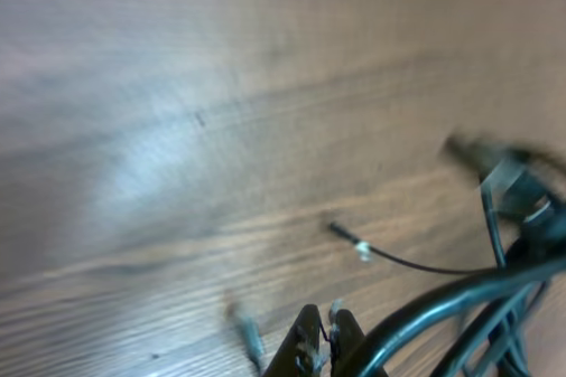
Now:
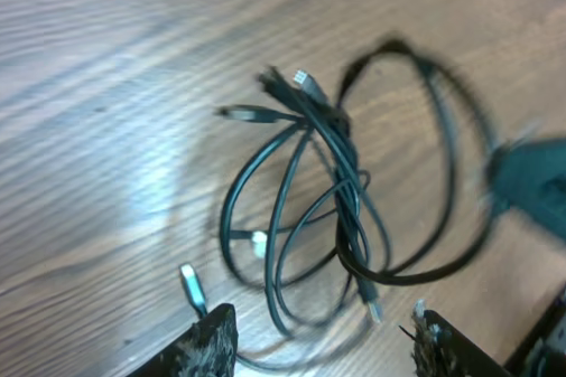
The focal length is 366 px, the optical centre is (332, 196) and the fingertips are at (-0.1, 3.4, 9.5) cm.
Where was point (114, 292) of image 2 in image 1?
[159, 302]
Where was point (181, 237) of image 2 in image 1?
[235, 262]
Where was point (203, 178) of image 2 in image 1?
[270, 210]
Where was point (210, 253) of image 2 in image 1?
[256, 284]
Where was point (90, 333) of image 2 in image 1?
[123, 339]
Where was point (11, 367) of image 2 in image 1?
[41, 356]
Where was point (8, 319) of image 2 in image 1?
[54, 305]
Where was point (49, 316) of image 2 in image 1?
[93, 311]
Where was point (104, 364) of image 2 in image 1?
[126, 374]
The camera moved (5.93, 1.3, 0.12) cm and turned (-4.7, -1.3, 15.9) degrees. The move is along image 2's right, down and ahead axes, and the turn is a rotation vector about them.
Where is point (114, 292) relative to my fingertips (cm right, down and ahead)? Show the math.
In image 1: (159, 302)
Lens distortion: small
With the camera's turn undone = (159, 302) rotated by (4.7, 1.3, -15.9) degrees = (203, 310)
Parallax in x = 203 − 114 = 89 px
Pixels from centre = 203 − 332 = -129 px
Depth = (focal length × move right − pixels from centre × move ahead) ÷ parallax = (366 × 5.93 − (-129) × 0.12) ÷ 89 = (2170.38 − (-15.48)) ÷ 89 = 2185.86 ÷ 89 = 24.6 cm
Right of the camera ≈ -14.8 cm
Down from the camera ≈ 6.5 cm
From the fingertips = (right, down, depth) − fingertips = (-14.8, 6.5, 24.6) − (-0.1, 3.4, 9.5) = (-14.7, 3.1, 15.1) cm
Between the fingers? no
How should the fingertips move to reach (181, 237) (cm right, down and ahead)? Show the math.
In image 1: (235, 262)
Lens distortion: small
With the camera's turn undone = (235, 262) rotated by (4.7, 1.3, -15.9) degrees = (262, 254)
Parallax in x = 262 − 181 = 81 px
Pixels from centre = 262 − 332 = -70 px
Depth = (focal length × move right − pixels from centre × move ahead) ÷ parallax = (366 × 5.93 − (-70) × 0.12) ÷ 81 = (2170.38 − (-8.4)) ÷ 81 = 2178.78 ÷ 81 = 26.9 cm
Right of the camera = (x − centre x) × depth ÷ focal length = (181 − 332) × 26.9 ÷ 366 = -11.1 cm
Down from the camera = (y − centre y) × depth ÷ focal length = (237 − 196) × 26.9 ÷ 366 = 3.0 cm
From the fingertips = (right, down, depth) − fingertips = (-11.1, 3.0, 26.9) − (-0.1, 3.4, 9.5) = (-11.0, -0.4, 17.4) cm
Between the fingers? no
